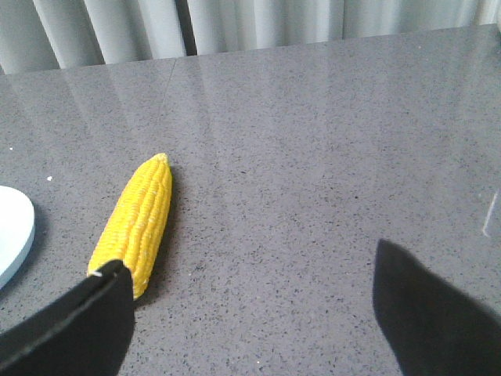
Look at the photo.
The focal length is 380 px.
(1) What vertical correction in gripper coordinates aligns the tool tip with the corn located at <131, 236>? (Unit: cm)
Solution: 8.1 centimeters down
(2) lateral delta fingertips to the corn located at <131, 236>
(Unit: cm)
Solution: 9.8 centimeters left
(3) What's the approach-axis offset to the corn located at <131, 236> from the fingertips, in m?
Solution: approximately 0.175 meters
